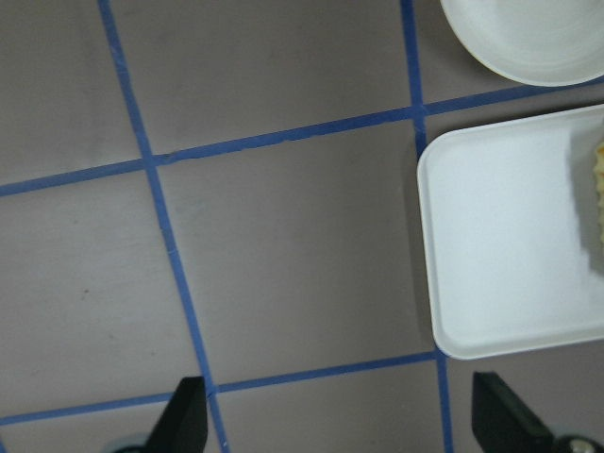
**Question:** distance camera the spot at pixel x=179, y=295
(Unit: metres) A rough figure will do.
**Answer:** Roughly 0.42 m from the viewpoint.

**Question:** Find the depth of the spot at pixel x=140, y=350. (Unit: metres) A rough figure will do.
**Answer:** 0.44 m or so.

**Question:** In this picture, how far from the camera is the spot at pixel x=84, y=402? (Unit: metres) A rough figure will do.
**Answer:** Roughly 0.46 m.

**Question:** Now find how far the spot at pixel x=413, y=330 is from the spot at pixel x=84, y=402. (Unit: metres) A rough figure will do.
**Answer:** Close to 0.35 m.

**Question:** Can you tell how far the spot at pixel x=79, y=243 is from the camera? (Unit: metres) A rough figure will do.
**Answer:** The depth is 0.41 m.

